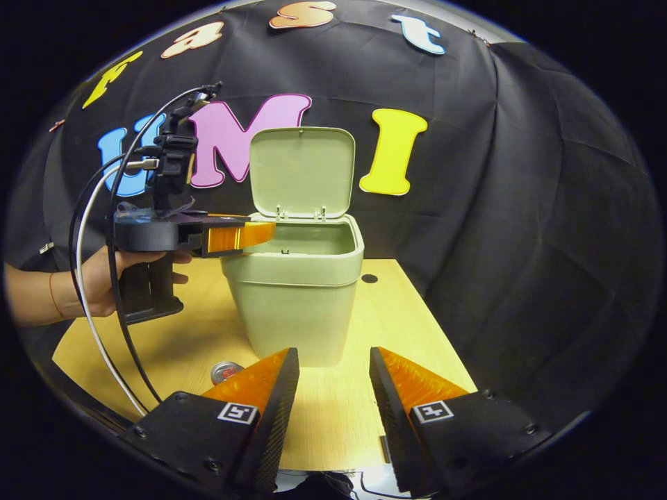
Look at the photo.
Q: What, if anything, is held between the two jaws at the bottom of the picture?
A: Nothing is held between them; the jaws are open and empty.
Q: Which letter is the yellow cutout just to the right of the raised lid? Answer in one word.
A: I
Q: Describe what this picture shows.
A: A fisheye view from a gripper shows an open pale green bin on a light wooden table, with a hand holding another gripper at the left and colourful letters on a black cloth behind.
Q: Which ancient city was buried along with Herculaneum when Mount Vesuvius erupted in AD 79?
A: Pompeii was buried along with Herculaneum in that eruption.
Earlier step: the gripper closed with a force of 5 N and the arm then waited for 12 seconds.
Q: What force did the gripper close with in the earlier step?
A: 5 N
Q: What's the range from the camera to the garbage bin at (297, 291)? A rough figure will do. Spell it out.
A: twenty-eight centimetres
